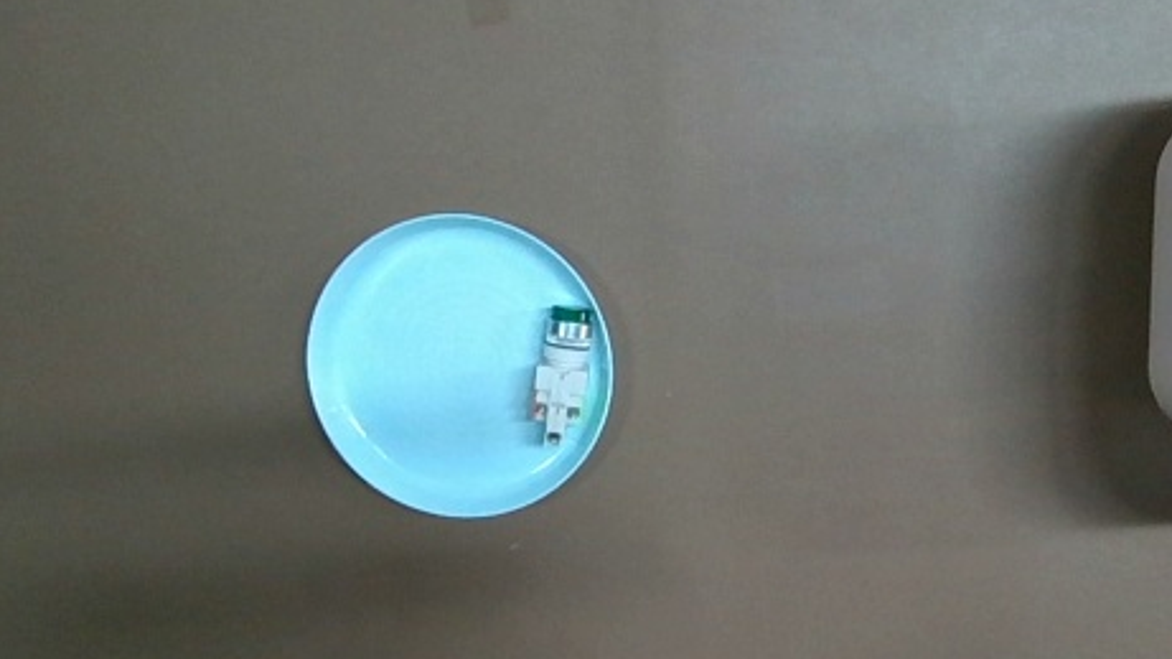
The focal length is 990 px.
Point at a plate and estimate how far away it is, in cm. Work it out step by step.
Location: (430, 314)
Endpoints: (308, 365), (611, 365)
Apparent span = 611 - 308 = 303 px
Actual span ≈ 18.5 cm
Depth = focal length · actual span / apparent span = 990 · 18.5 / 303 = 60.4 cm
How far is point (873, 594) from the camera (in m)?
0.637
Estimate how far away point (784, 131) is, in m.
0.572
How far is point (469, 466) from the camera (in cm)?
61.9
